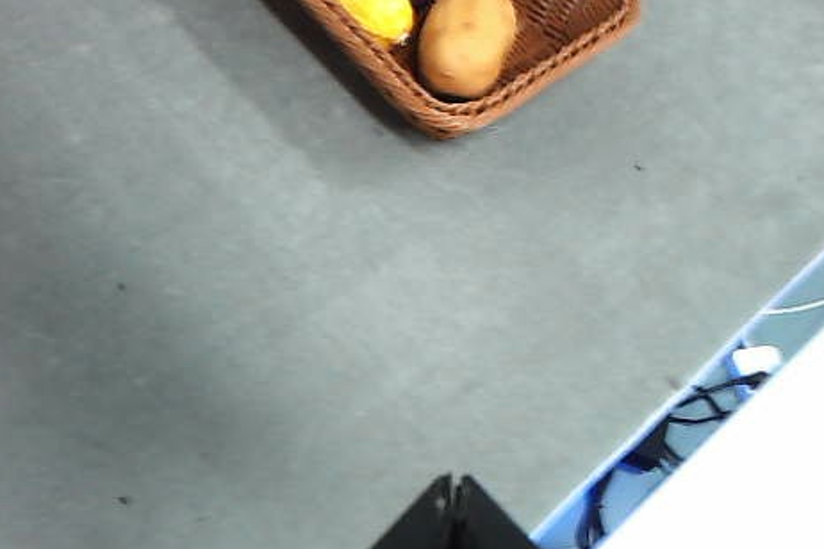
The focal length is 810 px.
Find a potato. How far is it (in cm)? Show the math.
Pixel: (469, 25)
Opposite edges: (425, 20), (506, 54)
Apparent size = sqrt((506 - 425)^2 + (54 - 20)^2) = 88 px
Real size ≈ 5.6 cm
Distance from the camera = focal length * real size / apparent size = 810 * 5.6 / 88 = 51.5 cm
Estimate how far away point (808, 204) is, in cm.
56.9
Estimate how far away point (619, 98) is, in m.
0.578
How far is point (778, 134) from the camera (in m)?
0.591
